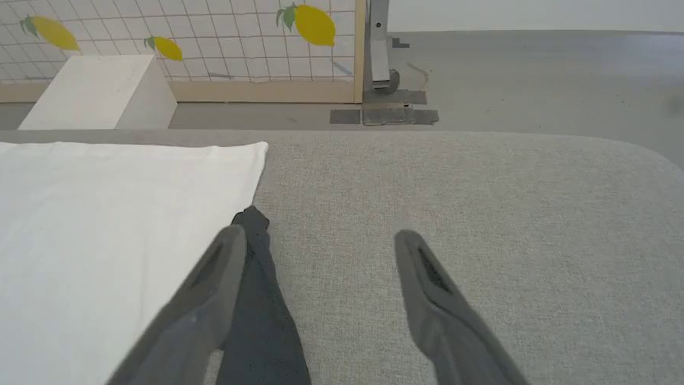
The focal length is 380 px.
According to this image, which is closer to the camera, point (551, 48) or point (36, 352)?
point (36, 352)

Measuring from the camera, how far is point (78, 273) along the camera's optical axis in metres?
0.279

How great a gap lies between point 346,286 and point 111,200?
0.227 m

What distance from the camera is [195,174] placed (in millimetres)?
347

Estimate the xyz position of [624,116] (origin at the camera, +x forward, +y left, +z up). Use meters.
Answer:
(0.923, -0.646, 0.174)

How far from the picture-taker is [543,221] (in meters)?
0.316

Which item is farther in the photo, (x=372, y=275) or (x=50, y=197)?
(x=50, y=197)

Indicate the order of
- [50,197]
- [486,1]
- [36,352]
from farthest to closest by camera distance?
[486,1] > [50,197] > [36,352]

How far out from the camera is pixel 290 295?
0.891 feet

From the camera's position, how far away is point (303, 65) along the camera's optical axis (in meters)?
0.858

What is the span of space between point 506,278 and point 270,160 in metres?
0.223

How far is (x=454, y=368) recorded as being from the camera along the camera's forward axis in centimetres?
7.4

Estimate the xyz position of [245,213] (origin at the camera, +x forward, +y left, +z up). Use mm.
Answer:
(312, 81, -18)

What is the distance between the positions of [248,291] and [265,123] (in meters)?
0.703

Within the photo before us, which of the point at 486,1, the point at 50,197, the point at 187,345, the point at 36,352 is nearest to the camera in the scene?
the point at 187,345

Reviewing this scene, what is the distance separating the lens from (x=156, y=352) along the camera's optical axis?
0.211 ft

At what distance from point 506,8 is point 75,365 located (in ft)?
3.378

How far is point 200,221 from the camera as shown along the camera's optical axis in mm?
311

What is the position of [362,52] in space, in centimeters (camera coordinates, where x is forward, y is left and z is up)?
(82.3, -4.3, 29.8)

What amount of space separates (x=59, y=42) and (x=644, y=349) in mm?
1121

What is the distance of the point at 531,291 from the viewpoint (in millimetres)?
278

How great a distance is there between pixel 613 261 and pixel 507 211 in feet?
0.263

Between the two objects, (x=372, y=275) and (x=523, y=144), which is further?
(x=523, y=144)
